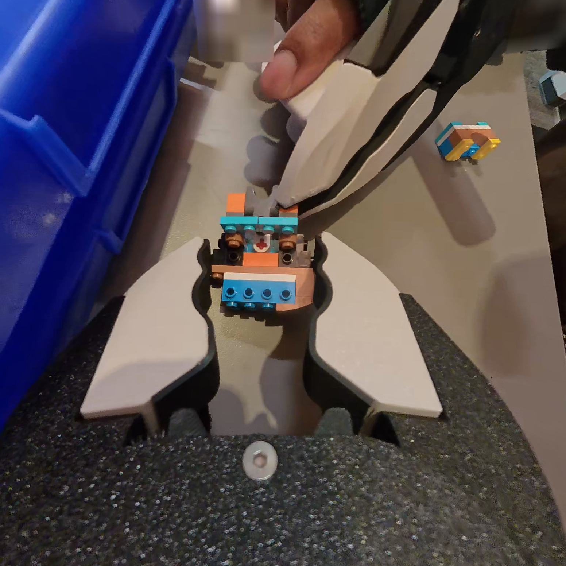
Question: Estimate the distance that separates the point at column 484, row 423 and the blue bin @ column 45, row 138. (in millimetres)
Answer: 97

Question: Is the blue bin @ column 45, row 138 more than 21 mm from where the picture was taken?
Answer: Yes

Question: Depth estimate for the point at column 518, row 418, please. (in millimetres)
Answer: 184

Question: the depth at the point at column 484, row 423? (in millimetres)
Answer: 64

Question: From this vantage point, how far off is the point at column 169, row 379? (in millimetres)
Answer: 67

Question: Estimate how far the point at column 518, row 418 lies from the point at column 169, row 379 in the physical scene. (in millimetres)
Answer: 205

